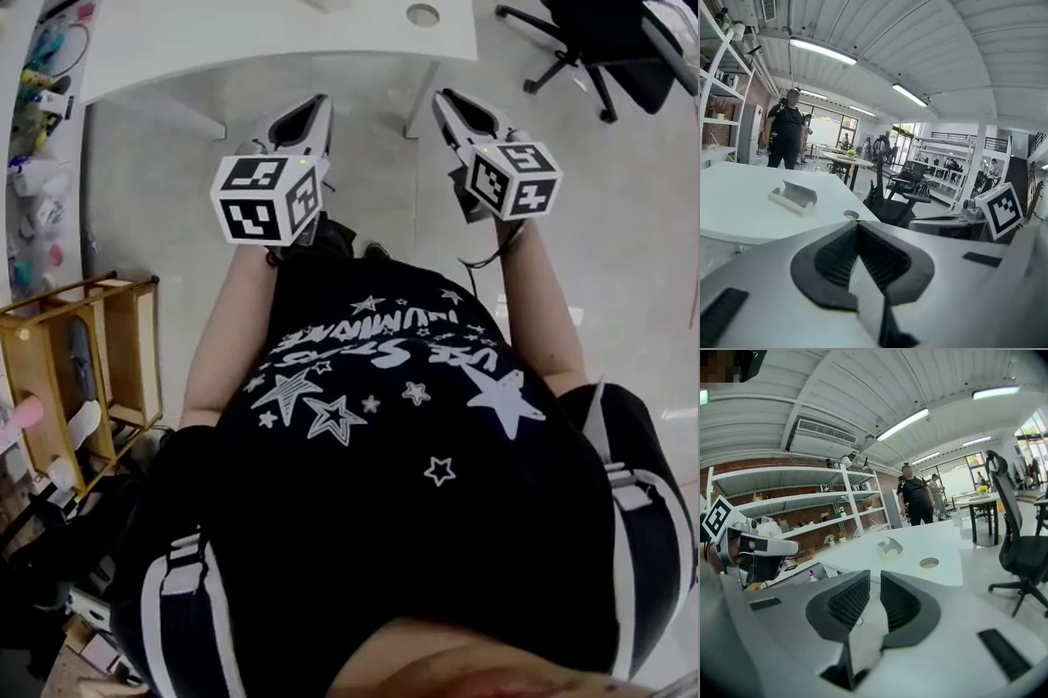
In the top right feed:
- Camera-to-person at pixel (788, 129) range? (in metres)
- 1.32 meters.
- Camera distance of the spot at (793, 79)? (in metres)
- 2.57 meters.
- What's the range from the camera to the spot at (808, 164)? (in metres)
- 3.84 meters.
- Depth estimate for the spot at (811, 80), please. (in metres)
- 2.88 meters.
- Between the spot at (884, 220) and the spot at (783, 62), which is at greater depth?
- The spot at (783, 62).
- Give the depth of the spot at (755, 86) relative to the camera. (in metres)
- 1.92 meters.
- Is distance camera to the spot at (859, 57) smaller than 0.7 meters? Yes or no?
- No.
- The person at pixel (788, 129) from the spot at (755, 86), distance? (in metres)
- 3.04 meters.
